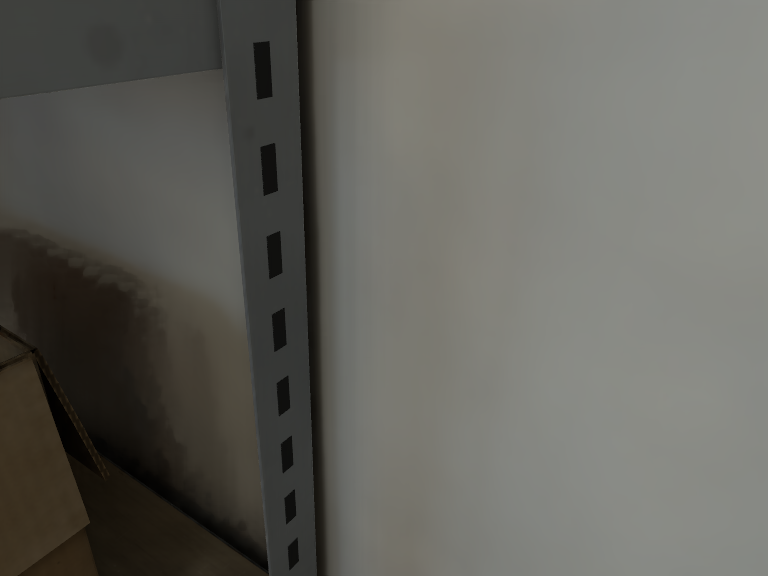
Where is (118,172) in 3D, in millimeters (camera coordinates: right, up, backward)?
(-158, 69, -362)

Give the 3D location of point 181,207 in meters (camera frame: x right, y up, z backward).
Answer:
(-0.113, 0.045, -0.339)

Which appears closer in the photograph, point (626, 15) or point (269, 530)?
point (626, 15)

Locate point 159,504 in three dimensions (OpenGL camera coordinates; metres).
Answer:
(-0.171, -0.164, -0.462)

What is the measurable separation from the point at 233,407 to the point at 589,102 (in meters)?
0.28

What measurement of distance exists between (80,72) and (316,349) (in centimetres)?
17.9

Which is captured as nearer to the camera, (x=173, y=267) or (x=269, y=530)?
(x=269, y=530)

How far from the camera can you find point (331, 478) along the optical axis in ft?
1.16

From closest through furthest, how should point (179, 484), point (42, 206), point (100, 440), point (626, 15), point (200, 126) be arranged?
point (626, 15) < point (200, 126) < point (42, 206) < point (179, 484) < point (100, 440)

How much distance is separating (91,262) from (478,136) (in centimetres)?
31.4

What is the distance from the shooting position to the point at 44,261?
0.47 meters

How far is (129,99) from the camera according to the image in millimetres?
330

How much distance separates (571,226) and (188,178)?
0.682 ft

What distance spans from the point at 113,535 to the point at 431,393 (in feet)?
0.97

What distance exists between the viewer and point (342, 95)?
248 millimetres

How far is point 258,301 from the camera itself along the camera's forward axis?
0.864 feet

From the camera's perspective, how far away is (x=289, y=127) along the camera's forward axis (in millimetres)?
248

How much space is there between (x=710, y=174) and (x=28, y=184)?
1.421 ft

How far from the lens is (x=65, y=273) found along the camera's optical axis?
1.483ft

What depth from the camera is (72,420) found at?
12.56 inches

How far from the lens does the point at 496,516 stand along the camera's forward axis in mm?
288

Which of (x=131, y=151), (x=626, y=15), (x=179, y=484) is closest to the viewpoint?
(x=626, y=15)
